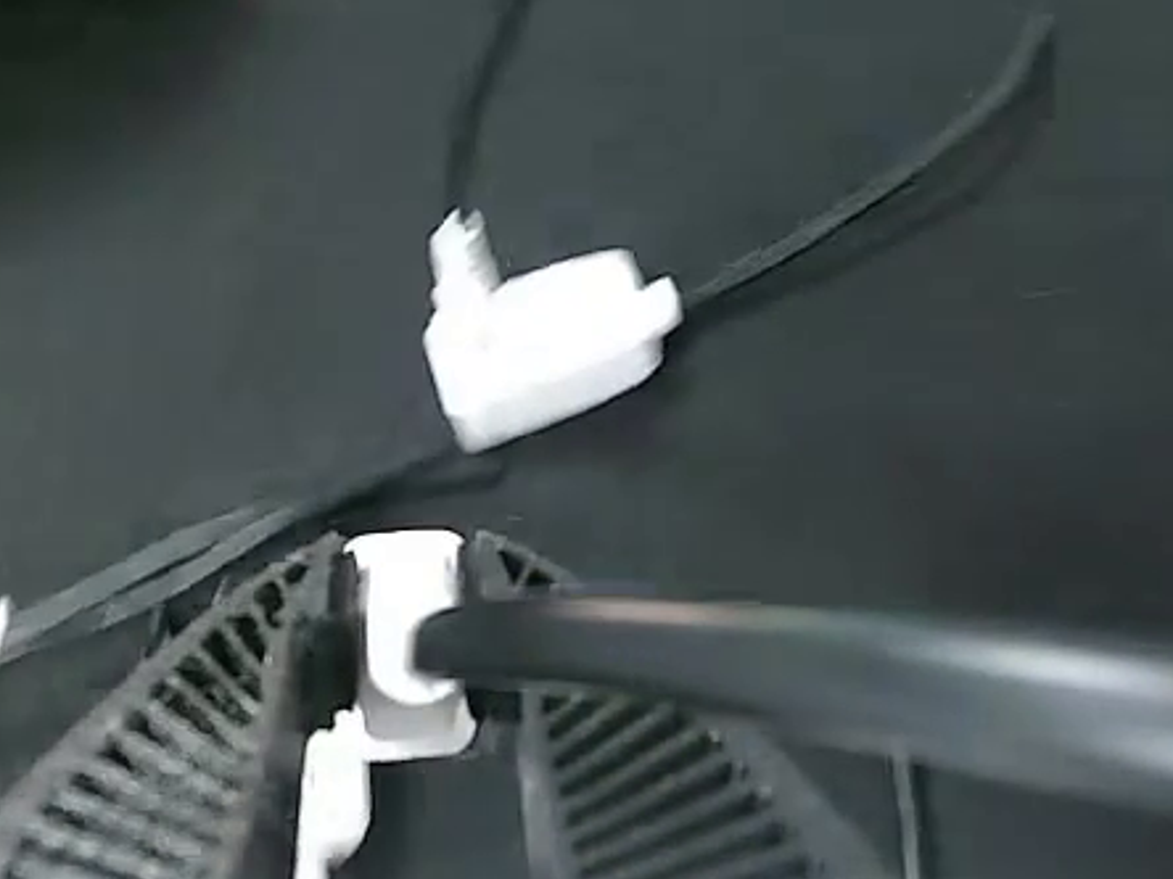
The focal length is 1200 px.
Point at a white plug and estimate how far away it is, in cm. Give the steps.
Pixel: (534, 349)
Edges: (426, 329), (661, 343)
Span in the image = √((661 - 426)² + (343 - 329)²) = 235 px
True span ≈ 5.6 cm
Distance = focal length · true span / span in the image = 1200 · 5.6 / 235 = 28.6 cm
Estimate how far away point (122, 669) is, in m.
0.288
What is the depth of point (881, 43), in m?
0.322
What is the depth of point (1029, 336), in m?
0.264
